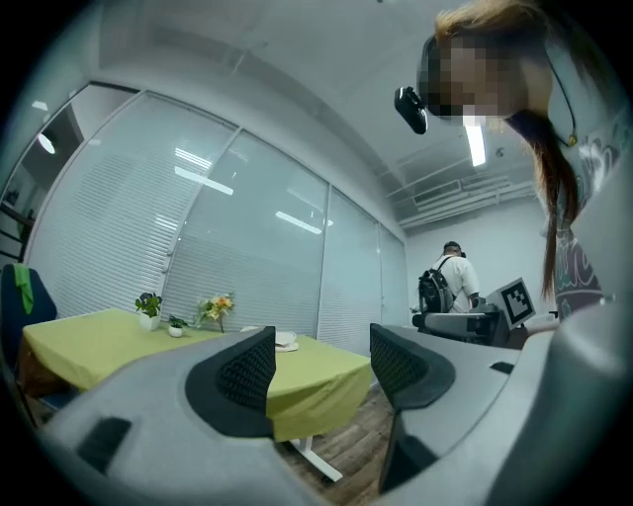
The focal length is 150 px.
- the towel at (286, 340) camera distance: 0.73 m
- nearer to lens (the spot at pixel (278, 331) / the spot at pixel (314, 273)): the spot at pixel (278, 331)
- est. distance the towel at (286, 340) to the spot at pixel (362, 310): 1.09 m
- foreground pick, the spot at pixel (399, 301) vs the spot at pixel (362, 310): the spot at pixel (362, 310)
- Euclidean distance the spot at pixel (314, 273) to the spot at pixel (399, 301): 1.78 m
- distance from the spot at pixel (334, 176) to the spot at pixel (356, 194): 0.43 m
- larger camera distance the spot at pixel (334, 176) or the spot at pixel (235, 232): the spot at pixel (334, 176)
